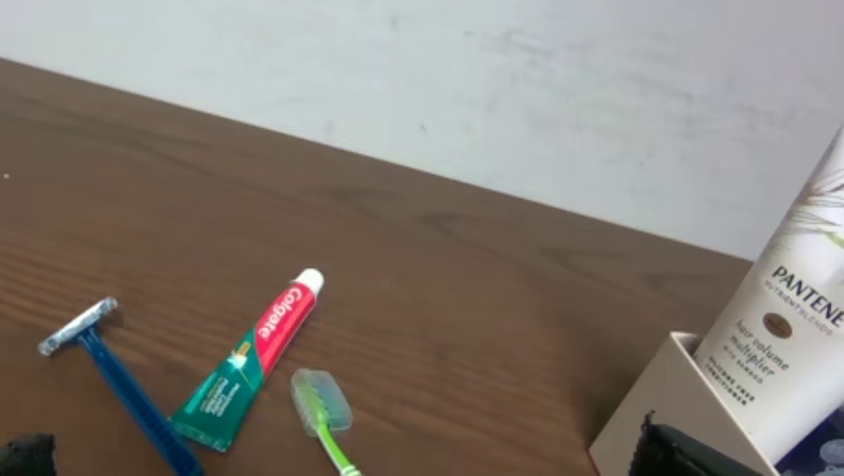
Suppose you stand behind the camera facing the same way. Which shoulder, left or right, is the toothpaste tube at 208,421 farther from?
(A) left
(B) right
B
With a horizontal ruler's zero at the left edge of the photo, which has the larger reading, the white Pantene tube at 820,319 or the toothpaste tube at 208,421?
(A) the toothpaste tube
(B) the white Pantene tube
B
